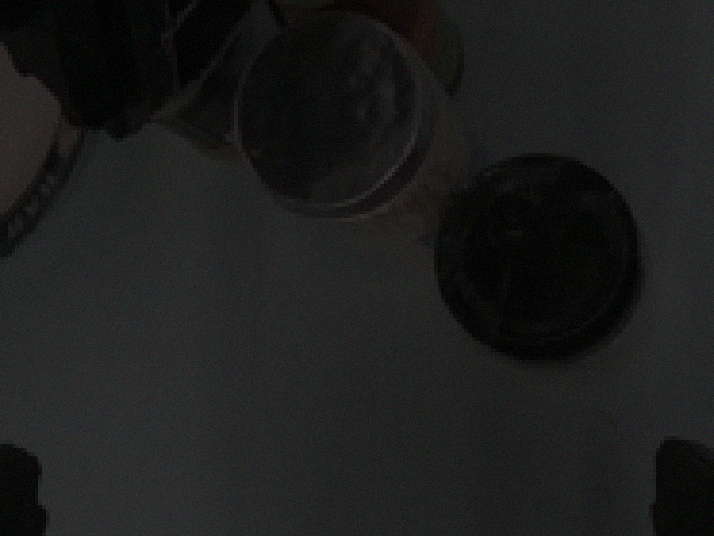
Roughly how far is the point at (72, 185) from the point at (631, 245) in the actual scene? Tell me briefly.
The 3D distance between the point at (72, 185) and the point at (631, 245) comes to 283mm.

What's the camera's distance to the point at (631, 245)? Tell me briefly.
The point at (631, 245) sits 307mm from the camera.

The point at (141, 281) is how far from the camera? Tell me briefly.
From the viewpoint of this photo, the point at (141, 281) is 476mm away.

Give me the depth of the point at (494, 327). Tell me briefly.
In camera coordinates, the point at (494, 327) has a depth of 312mm.

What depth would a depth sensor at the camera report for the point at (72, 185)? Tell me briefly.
The camera sees the point at (72, 185) at a depth of 493mm.

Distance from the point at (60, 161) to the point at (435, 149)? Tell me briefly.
As the crow flies, the point at (435, 149) to the point at (60, 161) is 232mm.

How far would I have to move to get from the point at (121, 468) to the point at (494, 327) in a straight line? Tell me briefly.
The actual distance between the point at (121, 468) and the point at (494, 327) is close to 223mm.

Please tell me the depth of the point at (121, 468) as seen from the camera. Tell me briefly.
Looking through the camera, the point at (121, 468) is about 465mm away.

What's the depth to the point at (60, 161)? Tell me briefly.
The point at (60, 161) appears at a camera distance of 477mm.

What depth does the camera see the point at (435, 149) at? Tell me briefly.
The point at (435, 149) has a depth from the camera of 306mm.

